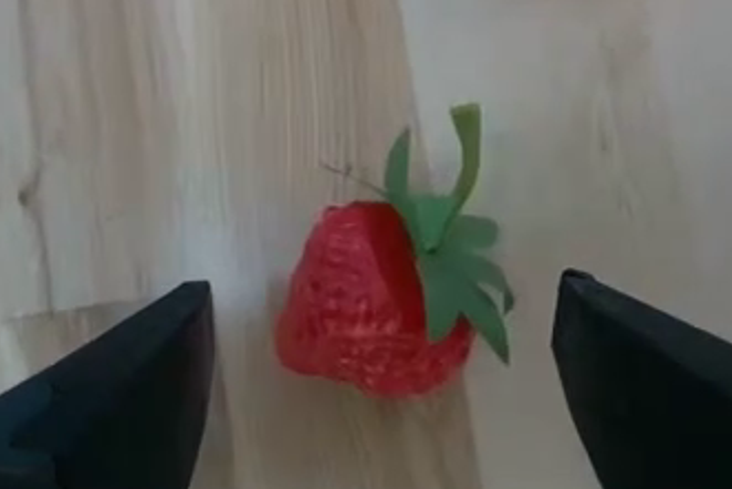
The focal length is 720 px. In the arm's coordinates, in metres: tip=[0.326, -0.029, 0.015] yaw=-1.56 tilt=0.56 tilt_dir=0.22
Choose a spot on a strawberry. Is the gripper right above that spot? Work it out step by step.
Strawberry: at (385, 293)
Spot straight below the gripper: (378, 309)
Gap right in the picture ≈ 0.001 m
Gap up in the picture ≈ 0.002 m
Picture right, in the arm's axes = (cos(yaw), sin(yaw)) = (cos(-1.56), sin(-1.56)) = (0.011, -1.000)
Picture up, in the arm's axes = (-sin(yaw), cos(yaw)) = (1.000, 0.011)
Move = gap right × picture right + gap up × picture up = 0.001 × (0.011, -1.000) + 0.002 × (1.000, 0.011) = (0.002, -0.001) m
Target = tip + move = (0.326, -0.029) + (0.002, -0.001) = (0.328, -0.030) m
Length of the move = √(0.002² + (-0.001)²) = 0.002 m
Lined up (within 0.02 m)? 0.002 < 0.02, so yes
